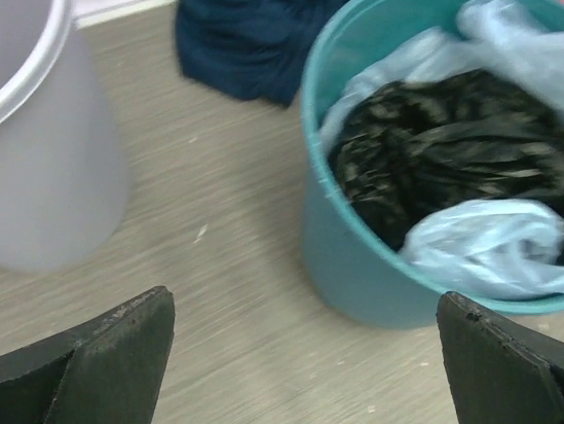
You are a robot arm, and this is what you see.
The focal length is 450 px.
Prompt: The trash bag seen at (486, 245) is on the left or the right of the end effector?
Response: right

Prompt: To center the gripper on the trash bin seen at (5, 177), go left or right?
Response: left

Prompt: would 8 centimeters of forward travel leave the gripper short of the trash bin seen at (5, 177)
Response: Yes

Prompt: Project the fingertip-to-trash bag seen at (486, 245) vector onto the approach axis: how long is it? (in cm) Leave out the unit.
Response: 8.8

